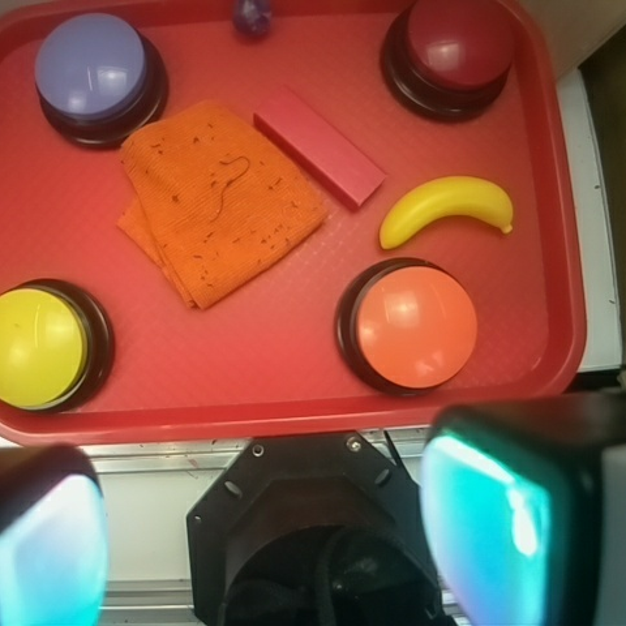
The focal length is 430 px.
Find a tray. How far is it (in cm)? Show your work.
Position in the image: (252, 365)
Edge pixels: (256, 42), (274, 434)
Size in pixels = sqrt((274 - 256)^2 + (434 - 42)^2) = 392 px
True size ≈ 26.4 cm
Depth = focal length * true size / size in pixels = 430 * 26.4 / 392 = 29.0 cm
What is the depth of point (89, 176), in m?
0.282
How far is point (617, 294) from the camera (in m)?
0.292
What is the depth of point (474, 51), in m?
0.255
